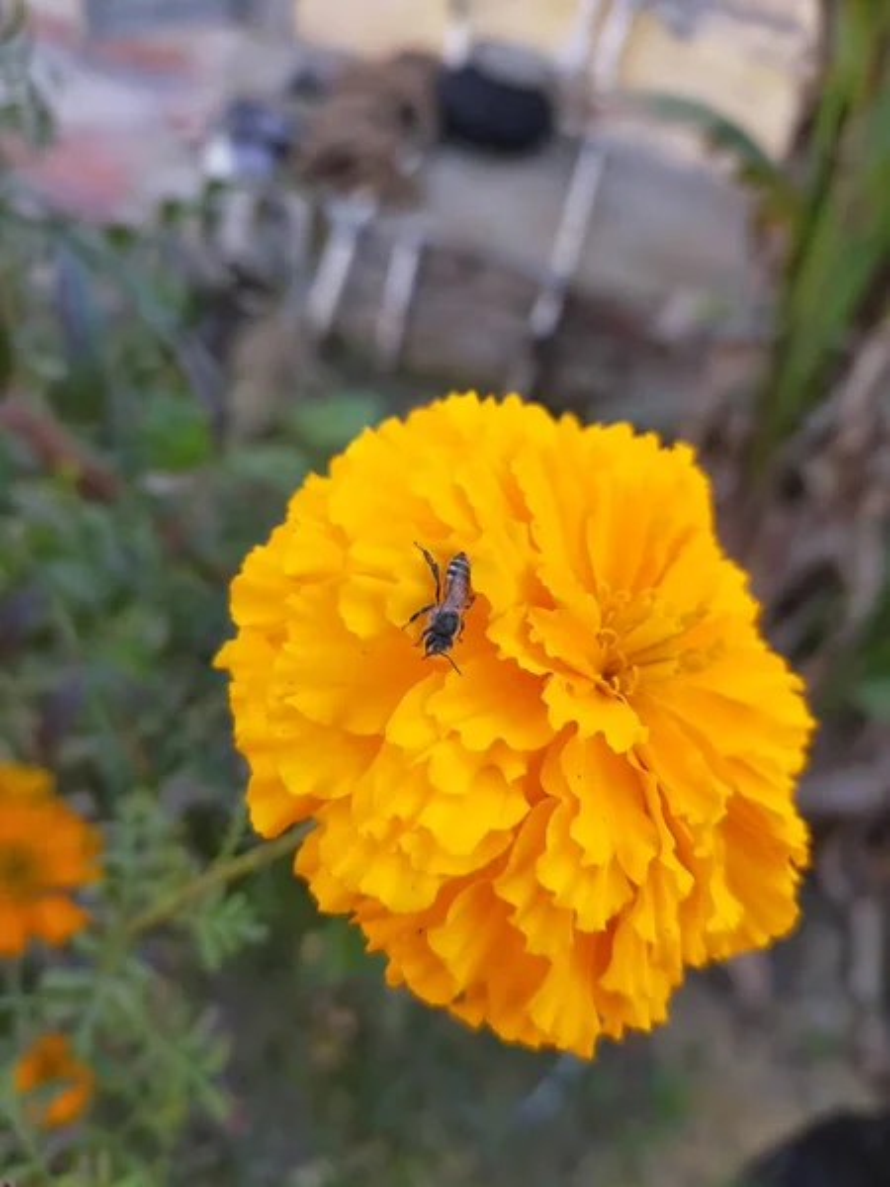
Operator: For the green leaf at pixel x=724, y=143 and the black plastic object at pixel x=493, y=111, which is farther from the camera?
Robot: the black plastic object
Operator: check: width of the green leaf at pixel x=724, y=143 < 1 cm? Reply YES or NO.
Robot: NO
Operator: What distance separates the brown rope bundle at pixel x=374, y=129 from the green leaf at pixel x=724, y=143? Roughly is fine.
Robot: 58 cm
